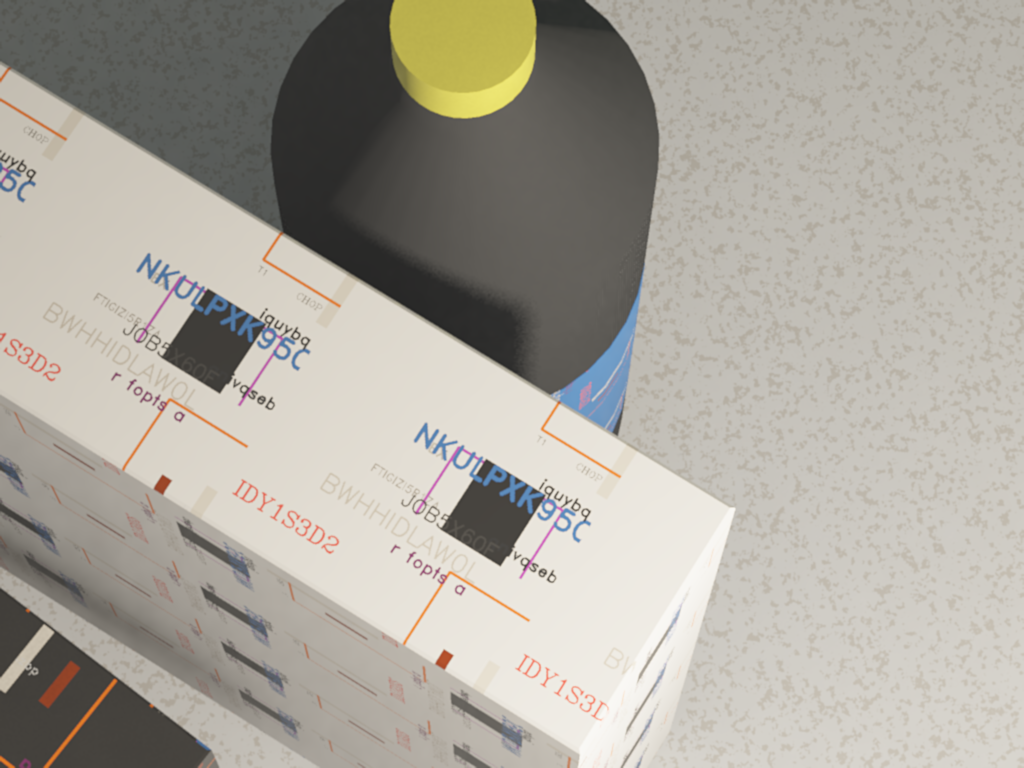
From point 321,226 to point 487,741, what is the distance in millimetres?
120

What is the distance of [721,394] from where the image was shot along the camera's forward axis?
1073 mm

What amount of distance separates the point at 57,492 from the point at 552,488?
5.57 inches

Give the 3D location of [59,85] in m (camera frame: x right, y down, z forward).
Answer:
(-0.132, -0.087, 1.095)

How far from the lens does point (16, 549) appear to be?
3.278ft

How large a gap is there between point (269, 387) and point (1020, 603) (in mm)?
348

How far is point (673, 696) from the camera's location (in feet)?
3.156

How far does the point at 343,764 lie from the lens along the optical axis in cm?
100.6

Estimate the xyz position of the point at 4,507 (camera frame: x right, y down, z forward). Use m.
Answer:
(-0.127, 0.031, 0.936)

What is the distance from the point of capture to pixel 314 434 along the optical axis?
77.3cm

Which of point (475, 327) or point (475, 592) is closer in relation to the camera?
point (475, 592)

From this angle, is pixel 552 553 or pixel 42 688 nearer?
pixel 552 553

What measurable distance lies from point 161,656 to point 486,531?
277mm

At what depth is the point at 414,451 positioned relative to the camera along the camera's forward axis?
2.535ft

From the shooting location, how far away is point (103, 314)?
779mm

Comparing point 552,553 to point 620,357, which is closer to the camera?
point 552,553

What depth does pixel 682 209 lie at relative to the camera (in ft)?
3.565

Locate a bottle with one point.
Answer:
(481,177)
